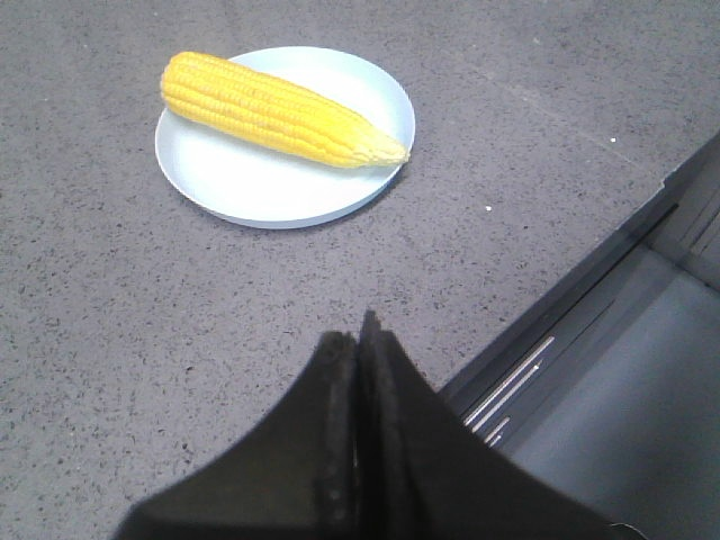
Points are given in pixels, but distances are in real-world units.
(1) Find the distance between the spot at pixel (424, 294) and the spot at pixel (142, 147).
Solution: My estimate is 23.7 centimetres.
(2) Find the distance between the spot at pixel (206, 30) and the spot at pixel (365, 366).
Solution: My estimate is 46.6 centimetres.
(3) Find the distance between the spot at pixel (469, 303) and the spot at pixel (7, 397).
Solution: My estimate is 25.6 centimetres.
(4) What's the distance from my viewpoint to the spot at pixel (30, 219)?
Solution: 36.8 centimetres or so.
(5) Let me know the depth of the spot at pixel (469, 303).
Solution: The camera is 32.3 centimetres from the spot at pixel (469, 303).
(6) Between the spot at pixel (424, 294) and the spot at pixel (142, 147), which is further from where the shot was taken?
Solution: My answer is the spot at pixel (142, 147).
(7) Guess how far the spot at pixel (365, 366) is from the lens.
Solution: It's about 11.2 centimetres away.
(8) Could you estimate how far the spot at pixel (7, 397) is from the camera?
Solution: Roughly 29.3 centimetres.
